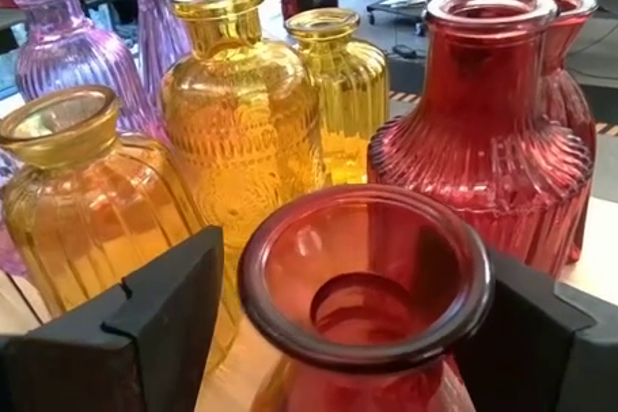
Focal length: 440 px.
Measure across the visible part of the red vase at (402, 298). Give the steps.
Physical size ~ 4.1 cm
Edges: (242, 298), (491, 298)
Apparent size = 491 - 242 = 249 px
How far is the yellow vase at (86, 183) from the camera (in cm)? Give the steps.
Physical size ~ 5.0 cm
Edges: (9, 231), (155, 142)
Apparent size = sqrt((155 - 9)**2 + (231 - 142)**2) = 171 px
Distance = focal length * physical size / apparent size = 440 * 5.0 / 171 = 12.9 cm
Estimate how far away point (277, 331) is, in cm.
6.9
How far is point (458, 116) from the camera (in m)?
0.110
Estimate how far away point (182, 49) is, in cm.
27.0
